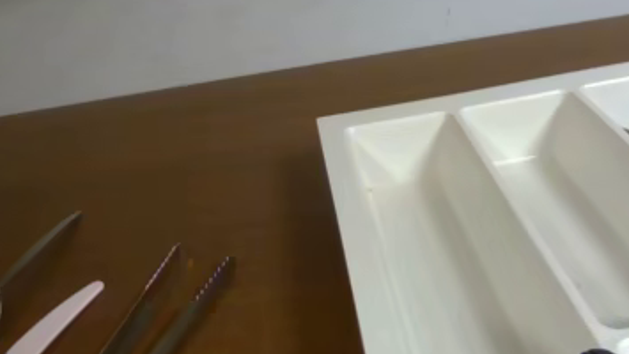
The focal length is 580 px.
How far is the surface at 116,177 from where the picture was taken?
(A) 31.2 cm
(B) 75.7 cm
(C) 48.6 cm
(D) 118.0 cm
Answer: C
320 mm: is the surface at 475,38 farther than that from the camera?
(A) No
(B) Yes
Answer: B
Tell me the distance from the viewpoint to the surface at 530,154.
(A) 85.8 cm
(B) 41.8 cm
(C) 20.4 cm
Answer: B
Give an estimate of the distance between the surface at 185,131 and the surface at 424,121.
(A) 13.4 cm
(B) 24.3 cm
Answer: B
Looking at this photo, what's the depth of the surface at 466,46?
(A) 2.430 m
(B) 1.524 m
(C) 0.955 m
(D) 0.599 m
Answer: D
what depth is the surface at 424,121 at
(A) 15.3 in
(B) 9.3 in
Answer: A
